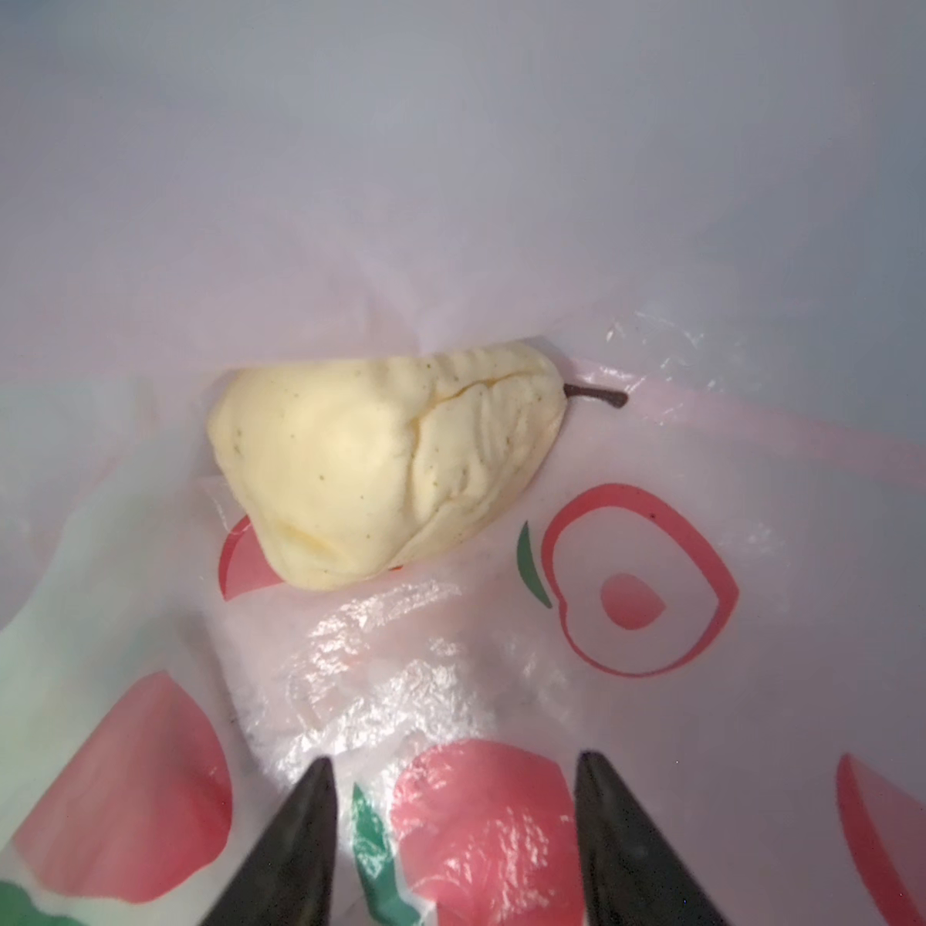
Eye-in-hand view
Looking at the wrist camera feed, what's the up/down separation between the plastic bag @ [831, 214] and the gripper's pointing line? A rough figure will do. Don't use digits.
Up by eight centimetres.
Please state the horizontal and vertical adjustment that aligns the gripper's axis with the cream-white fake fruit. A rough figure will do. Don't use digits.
Left by two centimetres / up by four centimetres.
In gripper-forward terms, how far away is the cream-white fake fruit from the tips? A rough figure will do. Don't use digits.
Five centimetres.
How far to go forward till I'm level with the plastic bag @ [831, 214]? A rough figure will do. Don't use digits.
Eleven centimetres.
